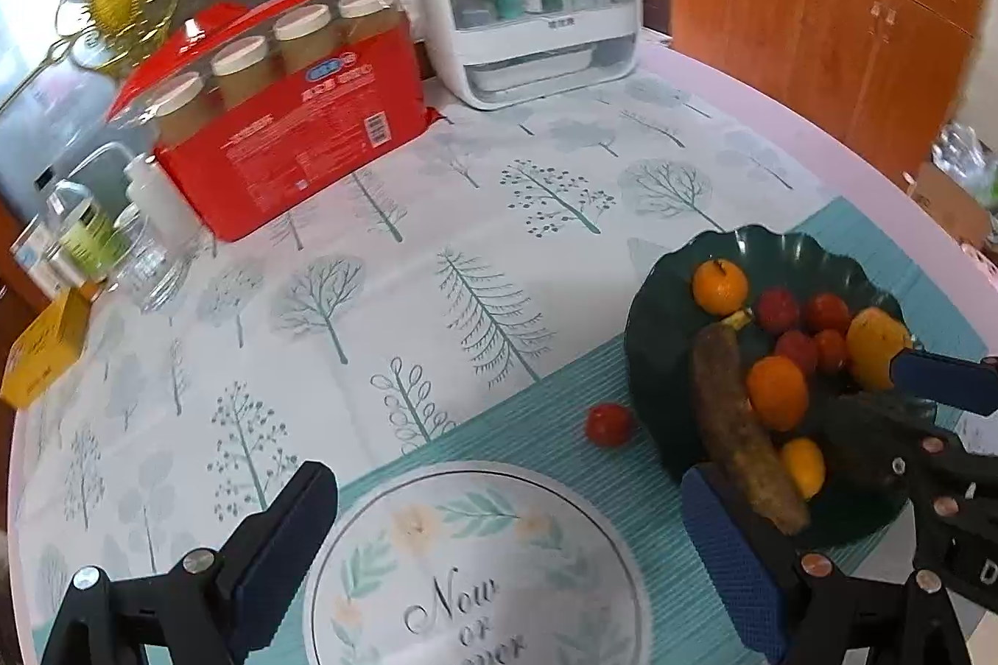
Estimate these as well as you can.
Can the hand, opened 4.3 cm, get around the tomato at (609, 425)? (yes/no) -> Yes.
how far away is the tomato at (609, 425) from the camera in this shot
In centimetres, please. -> About 25.0 cm.
If I'm looking through this camera, how far away is the dark green scalloped plate, in centimetres? -> About 28.8 cm.
Determine the distance from the tomato at (609, 425) to the dark green scalloped plate at (666, 319). In centimetres, please. -> My estimate is 8.8 cm.
